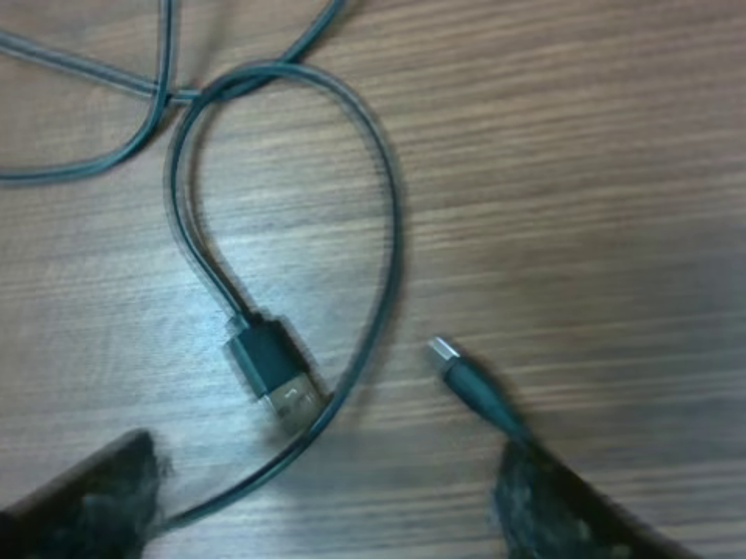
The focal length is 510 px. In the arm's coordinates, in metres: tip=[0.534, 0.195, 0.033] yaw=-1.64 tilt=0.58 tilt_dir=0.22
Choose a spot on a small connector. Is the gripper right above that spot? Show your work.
Small connector: pixel (269, 357)
Where the gripper would land: (358, 422)
Offset right in the image ≈ -0.022 m
Offset up in the image ≈ 0.018 m
Image right, in the arm's axes = (cos(yaw), sin(yaw)) = (cos(-1.64), sin(-1.64)) = (-0.069, -0.998)
Image up, in the arm's axes = (-sin(yaw), cos(yaw)) = (0.998, -0.069)
Move = offset right × image right + offset up × image up = -0.022 × (-0.069, -0.998) + 0.018 × (0.998, -0.069) = (0.019, 0.021) m
New position = tip + move = (0.534, 0.195) + (0.019, 0.021) = (0.553, 0.216) m
Length of the move = √(0.019² + 0.021²) = 0.028 m
Lined up (within 0.02 m)? 0.028 ≥ 0.02, so no
